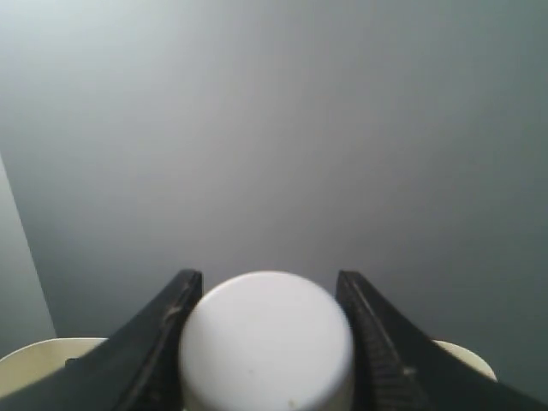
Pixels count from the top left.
Farther one, the spot at (26, 110) or the spot at (446, 155)?
the spot at (26, 110)
quick check: the spot at (514, 60) or the spot at (204, 142) closer to cam?
the spot at (514, 60)
Less than 100cm between the lens and the spot at (285, 134)? (yes/no)
yes
